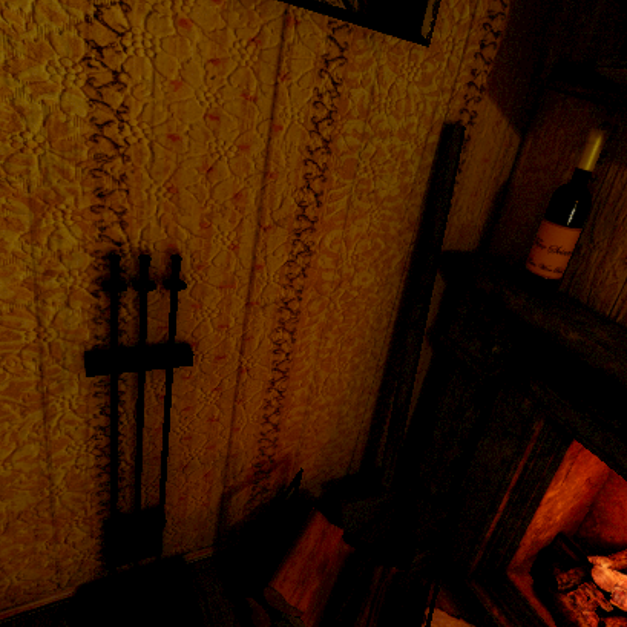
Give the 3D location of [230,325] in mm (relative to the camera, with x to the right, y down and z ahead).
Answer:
(-229, 34, 1425)

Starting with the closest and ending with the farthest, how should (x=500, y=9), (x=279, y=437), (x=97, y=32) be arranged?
1. (x=97, y=32)
2. (x=500, y=9)
3. (x=279, y=437)

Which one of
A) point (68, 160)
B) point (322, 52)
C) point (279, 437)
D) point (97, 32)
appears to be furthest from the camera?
point (279, 437)

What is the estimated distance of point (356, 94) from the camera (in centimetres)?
125

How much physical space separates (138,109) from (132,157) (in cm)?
10

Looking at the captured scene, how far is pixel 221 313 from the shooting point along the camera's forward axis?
4.57ft

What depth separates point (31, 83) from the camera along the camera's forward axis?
38.6 inches

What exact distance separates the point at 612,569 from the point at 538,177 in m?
1.45

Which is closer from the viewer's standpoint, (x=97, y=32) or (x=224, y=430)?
(x=97, y=32)

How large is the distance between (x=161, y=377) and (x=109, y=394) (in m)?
0.13

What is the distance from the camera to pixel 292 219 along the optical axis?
134cm

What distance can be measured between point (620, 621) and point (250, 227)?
1.75 meters

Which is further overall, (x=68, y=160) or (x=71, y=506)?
(x=71, y=506)

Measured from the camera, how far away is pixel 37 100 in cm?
100

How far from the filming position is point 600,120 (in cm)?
132

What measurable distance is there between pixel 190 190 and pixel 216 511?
1.14 m

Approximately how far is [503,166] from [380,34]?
63 centimetres

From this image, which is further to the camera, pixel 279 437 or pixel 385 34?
pixel 279 437

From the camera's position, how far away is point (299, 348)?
62.1 inches

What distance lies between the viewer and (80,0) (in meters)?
0.95

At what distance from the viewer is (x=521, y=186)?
5.15ft

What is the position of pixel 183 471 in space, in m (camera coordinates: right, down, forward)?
(-0.41, 0.50, 1.61)

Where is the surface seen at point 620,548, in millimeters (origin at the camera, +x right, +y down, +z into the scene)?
(1214, 928, 1831)
